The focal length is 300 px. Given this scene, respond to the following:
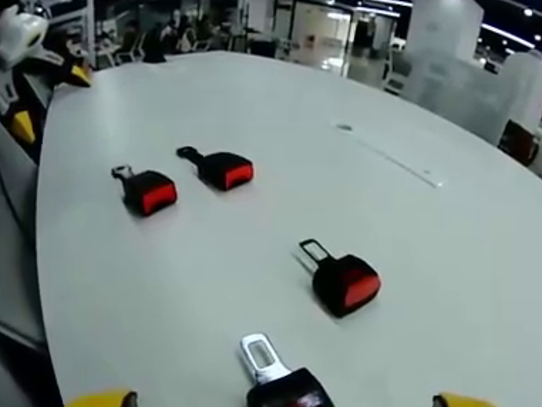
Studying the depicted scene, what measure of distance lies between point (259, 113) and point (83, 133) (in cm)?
40.7

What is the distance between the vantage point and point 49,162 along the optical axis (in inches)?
18.22

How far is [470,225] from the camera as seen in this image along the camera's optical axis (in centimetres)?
38.9

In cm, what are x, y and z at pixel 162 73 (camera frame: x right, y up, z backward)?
(-44.8, 57.6, -114.7)

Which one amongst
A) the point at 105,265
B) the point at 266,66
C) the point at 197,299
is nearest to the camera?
the point at 197,299

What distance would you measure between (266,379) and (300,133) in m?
0.484

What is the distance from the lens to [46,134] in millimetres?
601

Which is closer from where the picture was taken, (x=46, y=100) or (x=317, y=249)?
(x=317, y=249)

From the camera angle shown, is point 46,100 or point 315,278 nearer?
point 315,278

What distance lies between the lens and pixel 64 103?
858 millimetres

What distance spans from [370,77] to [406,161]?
4869 millimetres

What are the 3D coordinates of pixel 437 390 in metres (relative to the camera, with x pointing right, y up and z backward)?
(0.140, -0.145, -0.183)

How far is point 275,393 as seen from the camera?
0.527 feet

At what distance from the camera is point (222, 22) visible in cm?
498.3

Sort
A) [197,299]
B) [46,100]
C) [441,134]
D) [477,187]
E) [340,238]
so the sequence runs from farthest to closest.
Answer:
[46,100], [441,134], [477,187], [340,238], [197,299]

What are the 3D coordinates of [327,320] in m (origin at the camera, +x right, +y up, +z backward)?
(0.049, -0.098, -0.238)

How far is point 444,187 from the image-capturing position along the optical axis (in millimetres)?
478

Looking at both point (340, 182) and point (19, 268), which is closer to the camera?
point (19, 268)

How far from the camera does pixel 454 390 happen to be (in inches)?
7.20

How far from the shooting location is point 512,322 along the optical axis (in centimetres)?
24.3

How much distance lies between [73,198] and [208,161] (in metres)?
0.203

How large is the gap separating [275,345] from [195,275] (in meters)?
0.101

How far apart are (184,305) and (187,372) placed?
0.063 metres
